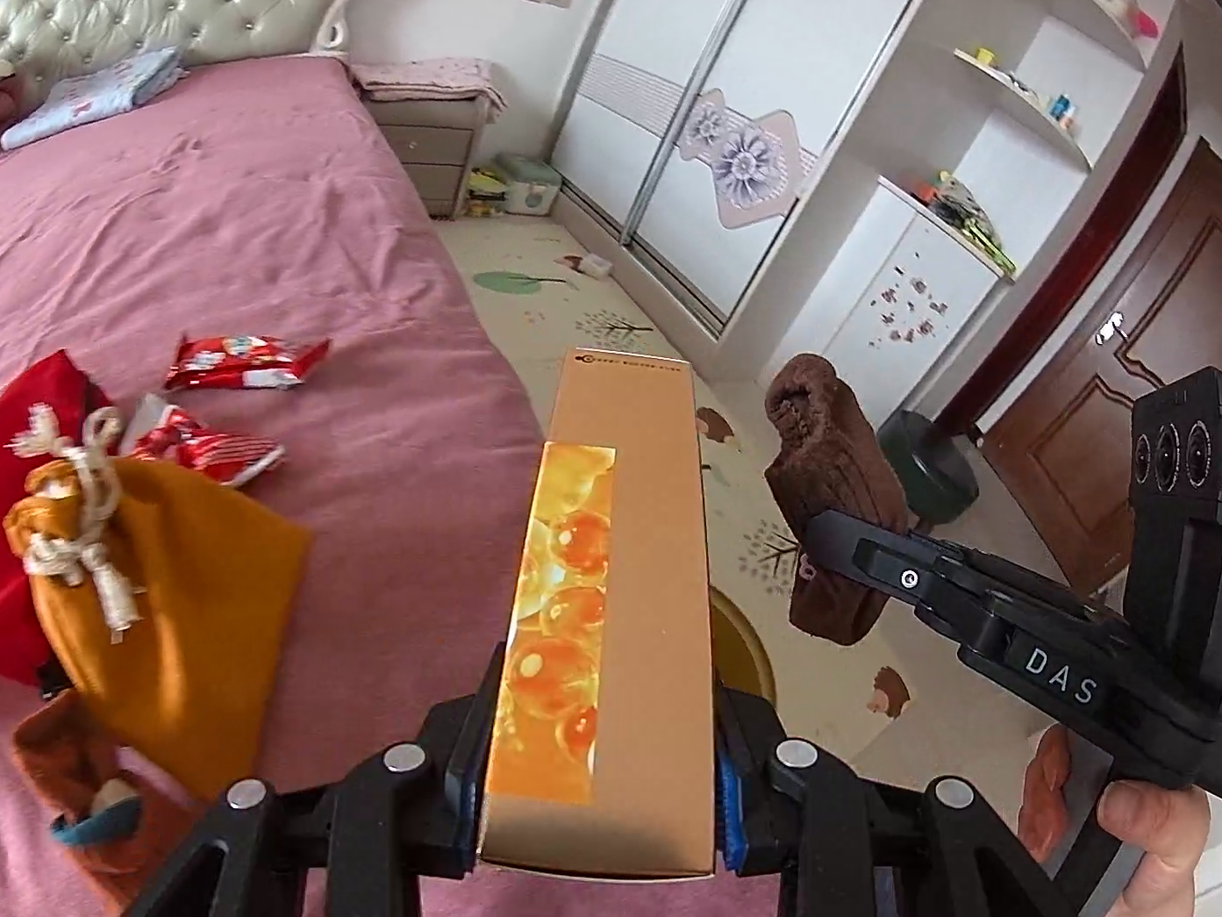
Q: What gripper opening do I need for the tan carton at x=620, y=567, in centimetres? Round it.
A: Approx. 3 centimetres
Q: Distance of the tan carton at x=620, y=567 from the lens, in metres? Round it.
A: Approx. 0.10 metres
